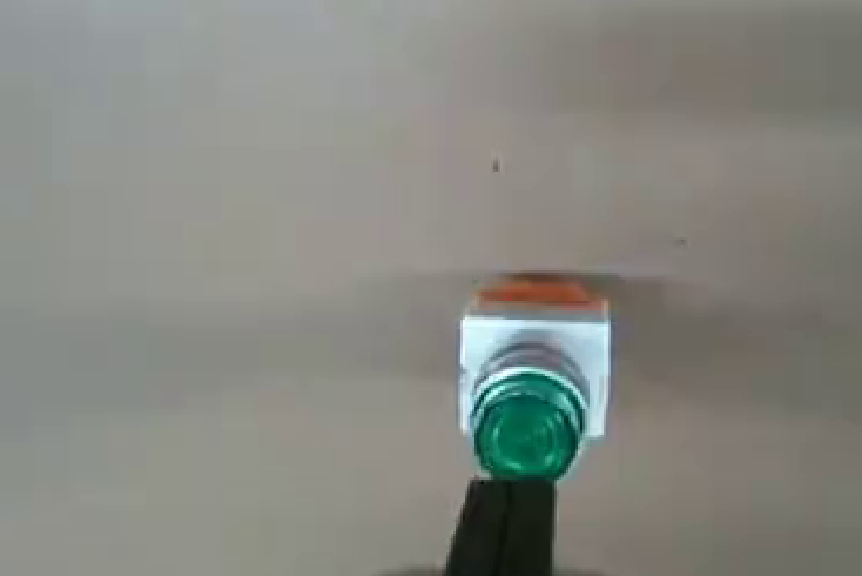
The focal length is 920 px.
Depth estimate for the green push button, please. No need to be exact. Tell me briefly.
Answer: Depth: 20 centimetres.
